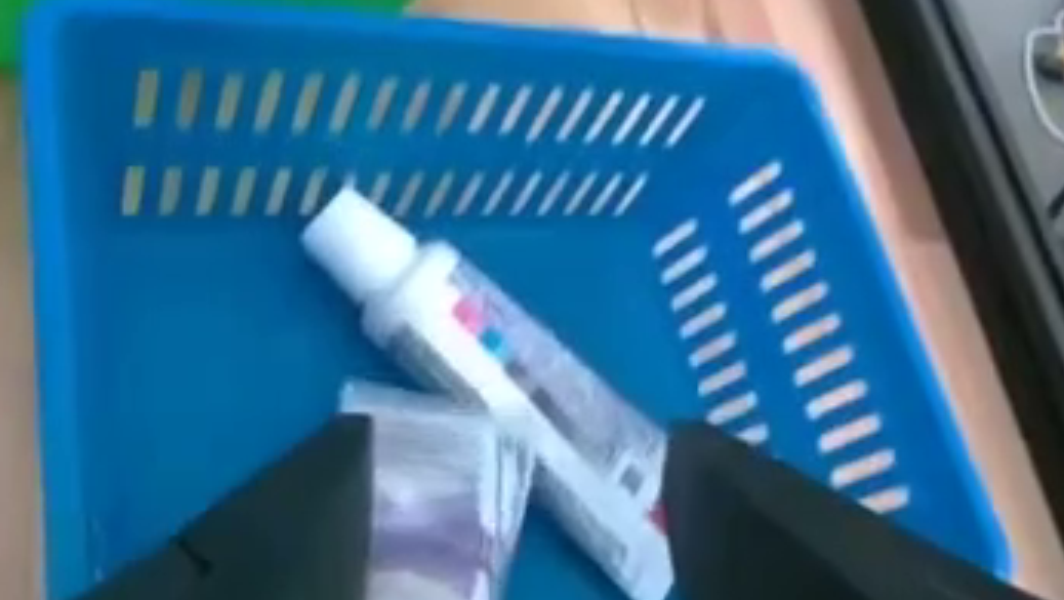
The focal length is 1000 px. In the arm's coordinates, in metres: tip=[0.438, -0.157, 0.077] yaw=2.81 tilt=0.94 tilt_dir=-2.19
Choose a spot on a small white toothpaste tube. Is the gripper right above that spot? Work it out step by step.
Small white toothpaste tube: at (447, 324)
Where the gripper would land: (411, 548)
Gap right in the image ≈ 0.013 m
Gap up in the image ≈ 0.050 m
Image right, in the arm's axes = (cos(yaw), sin(yaw)) = (cos(2.81), sin(2.81)) = (-0.946, 0.326)
Image up, in the arm's axes = (-sin(yaw), cos(yaw)) = (-0.326, -0.946)
Move = gap right × image right + gap up × image up = 0.013 × (-0.946, 0.326) + 0.050 × (-0.326, -0.946) = (-0.029, -0.043) m
Target = tip + move = (0.438, -0.157) + (-0.029, -0.043) = (0.409, -0.200) m
Distance to move = √((-0.029)² + (-0.043)²) = 0.052 m
Lined up (within 0.02 m)? 0.052 ≥ 0.02, so no
